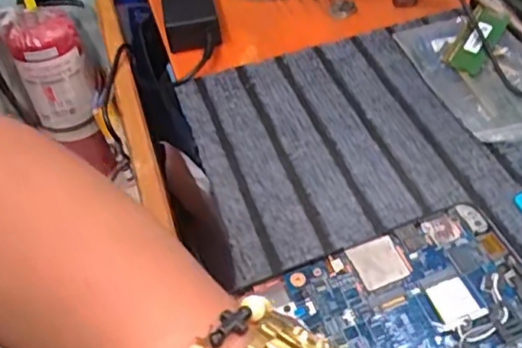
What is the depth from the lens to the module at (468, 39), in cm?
47.9
